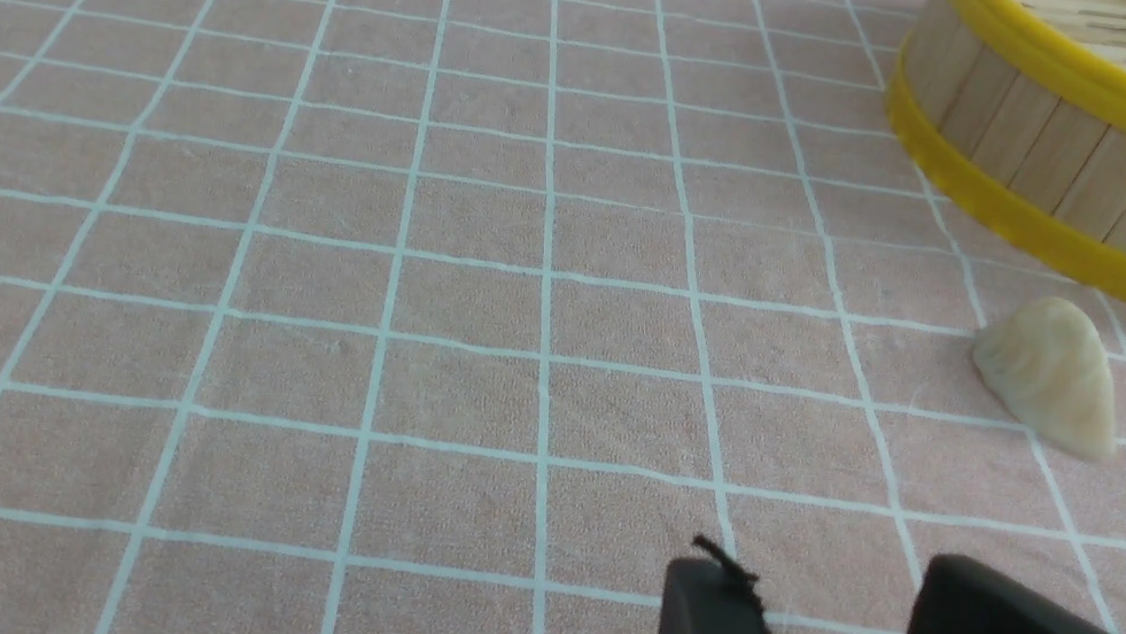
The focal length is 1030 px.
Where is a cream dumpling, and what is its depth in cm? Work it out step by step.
Position in the image: (1048, 372)
Endpoints: (1017, 310), (1092, 460)
Span in the image = sqrt((1092 - 1017)^2 + (460 - 310)^2) = 168 px
True span ≈ 5.1 cm
Depth = focal length * true span / span in the image = 1030 * 5.1 / 168 = 31.3 cm
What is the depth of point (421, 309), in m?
0.32
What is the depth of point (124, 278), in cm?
31.1
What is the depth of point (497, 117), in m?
0.41
